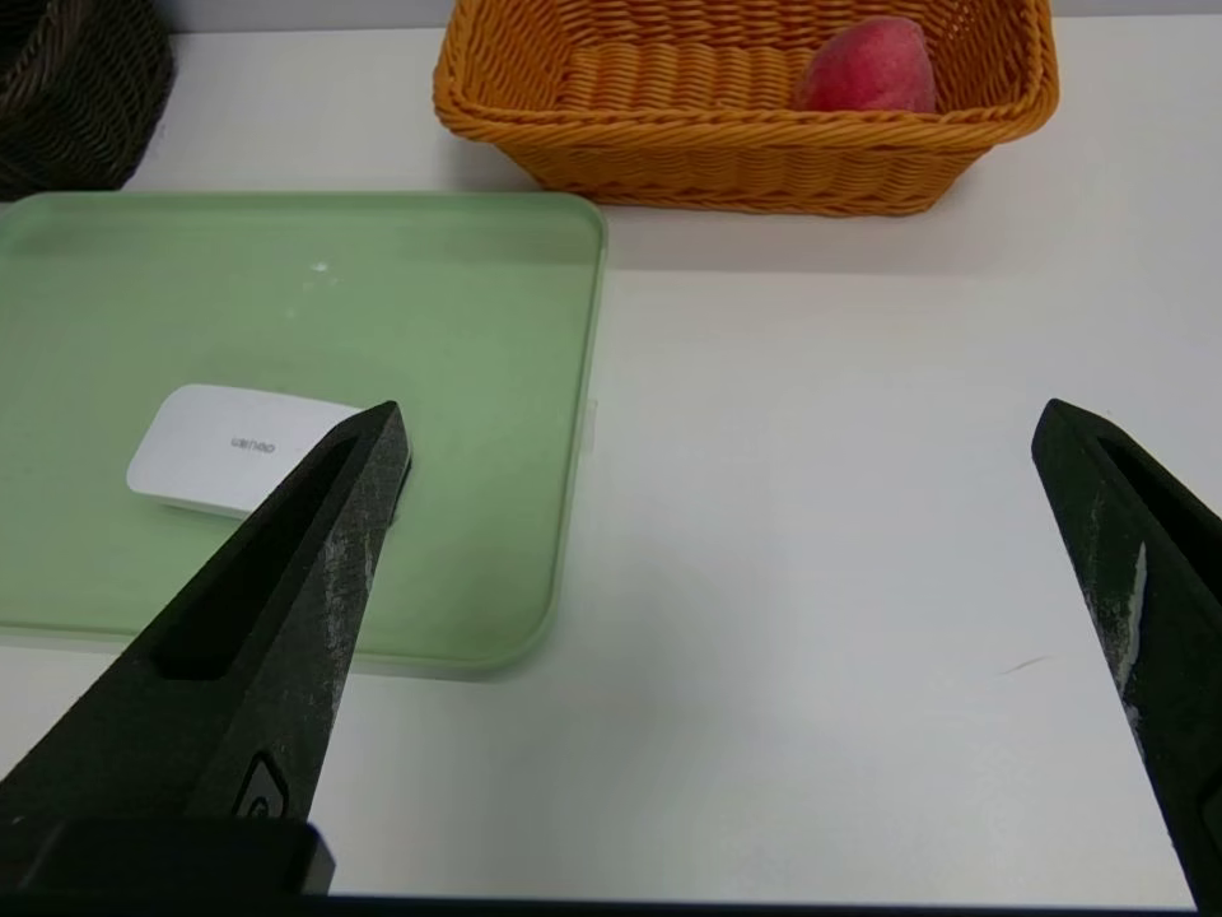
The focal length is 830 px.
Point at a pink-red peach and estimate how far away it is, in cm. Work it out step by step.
Pixel: (864, 68)
Endpoints: (811, 63), (932, 64)
Apparent span = sqrt((932 - 811)^2 + (64 - 63)^2) = 121 px
True span ≈ 5.7 cm
Depth = focal length * true span / apparent span = 830 * 5.7 / 121 = 39.1 cm
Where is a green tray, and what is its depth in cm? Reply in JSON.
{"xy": [15, 319], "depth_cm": 47.1}
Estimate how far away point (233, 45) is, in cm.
57.1
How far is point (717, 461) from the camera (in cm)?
39.3
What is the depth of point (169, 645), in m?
0.077
